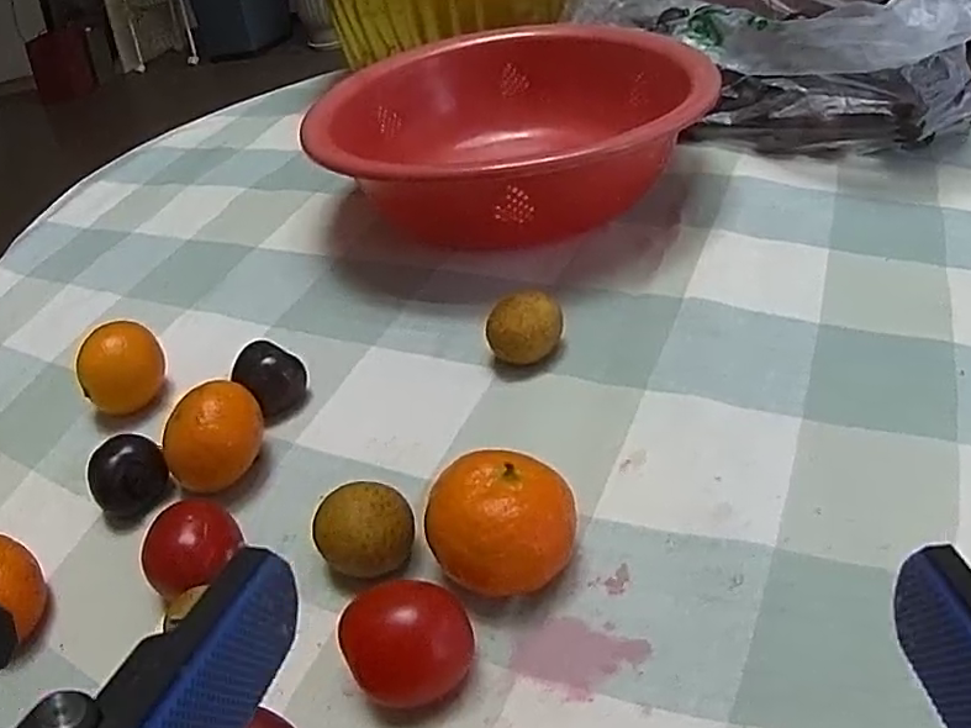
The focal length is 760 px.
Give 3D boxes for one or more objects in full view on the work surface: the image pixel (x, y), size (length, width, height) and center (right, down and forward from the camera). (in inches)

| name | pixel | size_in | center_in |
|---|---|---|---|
| red tomato | [406, 643] | [1.2, 1.0, 1.1] | [-0.7, 2.8, 6.8] |
| orange fruit | [499, 523] | [1.4, 1.2, 1.3] | [0.2, 1.8, 7.6] |

